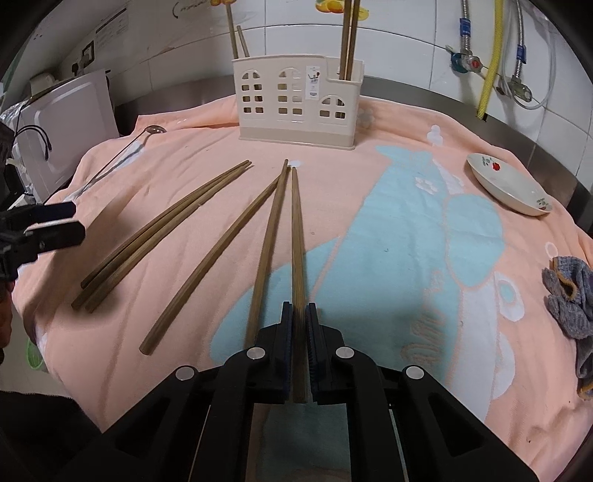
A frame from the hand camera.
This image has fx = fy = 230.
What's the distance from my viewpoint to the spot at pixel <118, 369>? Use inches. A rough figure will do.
4 in
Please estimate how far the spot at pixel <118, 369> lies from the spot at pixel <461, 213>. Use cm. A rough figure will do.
34 cm
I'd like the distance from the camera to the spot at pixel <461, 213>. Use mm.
209 mm
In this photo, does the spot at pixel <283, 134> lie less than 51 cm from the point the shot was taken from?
Yes
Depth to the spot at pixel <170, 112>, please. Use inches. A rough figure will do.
16 in
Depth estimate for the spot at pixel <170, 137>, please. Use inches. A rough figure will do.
15 in
